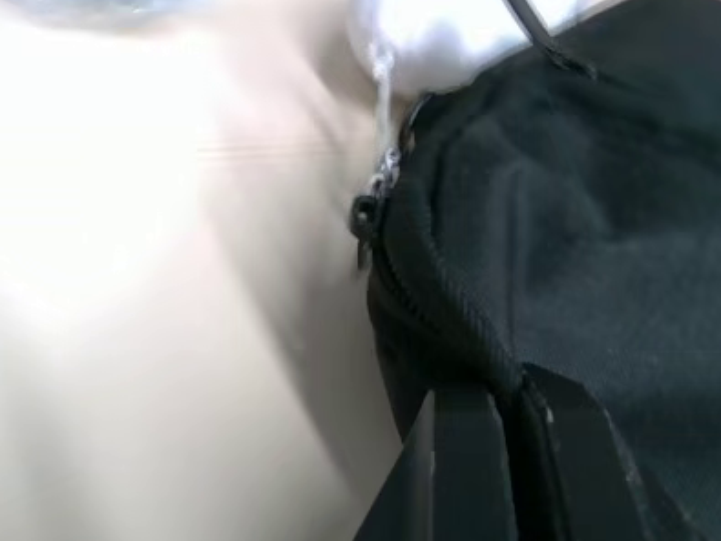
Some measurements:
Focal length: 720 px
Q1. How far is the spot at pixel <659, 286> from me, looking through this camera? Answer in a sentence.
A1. The camera is 132mm from the spot at pixel <659, 286>.

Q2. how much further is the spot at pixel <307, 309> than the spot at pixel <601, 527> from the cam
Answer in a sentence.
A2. The gap is 88mm.

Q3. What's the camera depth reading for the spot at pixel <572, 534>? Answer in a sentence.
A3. It's roughly 59mm from the lens.

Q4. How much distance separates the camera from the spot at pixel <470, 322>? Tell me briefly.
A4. 91mm.

